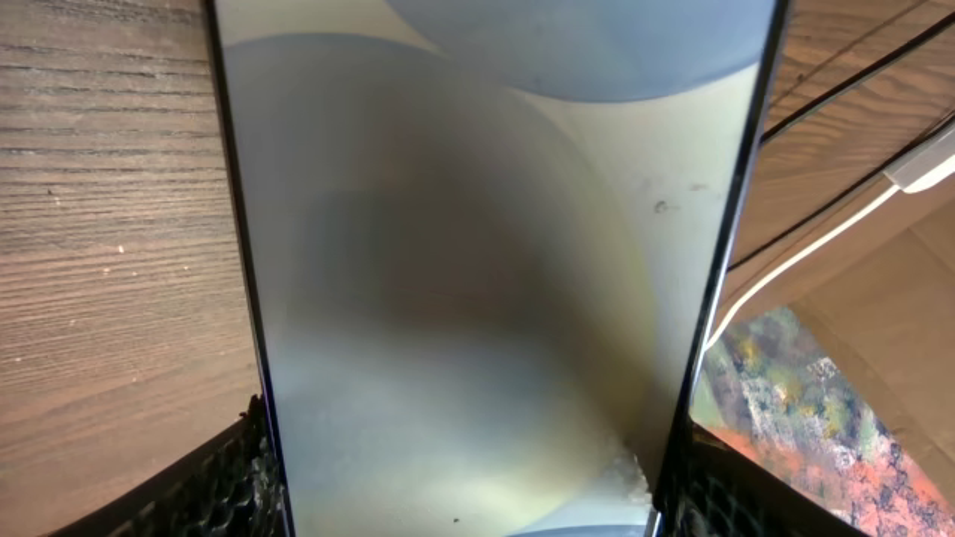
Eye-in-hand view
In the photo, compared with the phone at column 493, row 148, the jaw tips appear lower.
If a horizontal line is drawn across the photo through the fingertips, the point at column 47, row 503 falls below it.
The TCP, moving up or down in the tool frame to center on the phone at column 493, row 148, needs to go 5.8 centimeters up.
